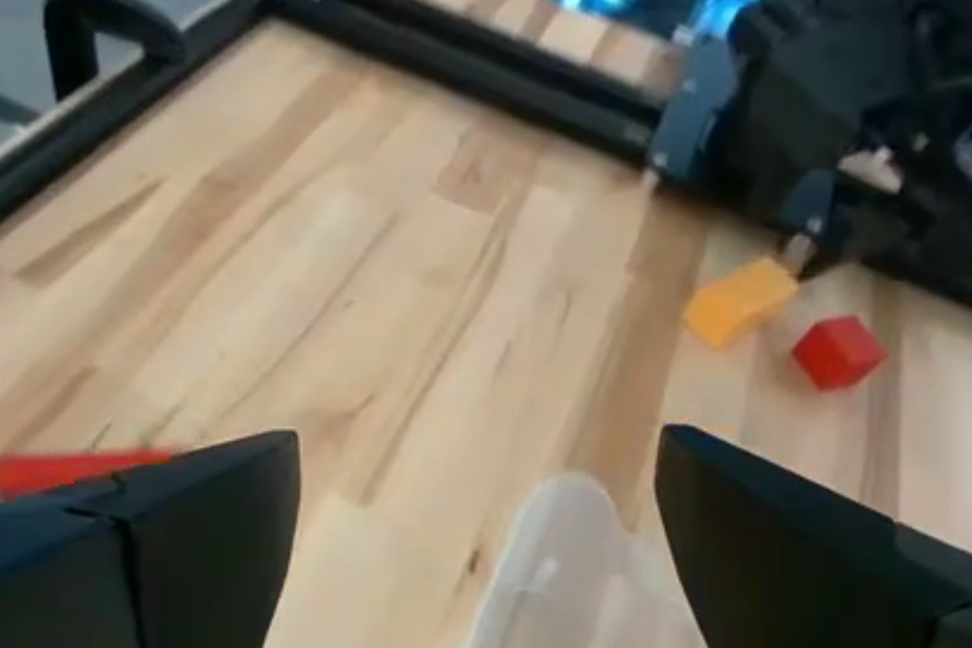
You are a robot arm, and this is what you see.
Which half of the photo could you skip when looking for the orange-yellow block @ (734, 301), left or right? Left
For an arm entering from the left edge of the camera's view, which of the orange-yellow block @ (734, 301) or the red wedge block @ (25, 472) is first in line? The red wedge block
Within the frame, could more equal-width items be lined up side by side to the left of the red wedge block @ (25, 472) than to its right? No
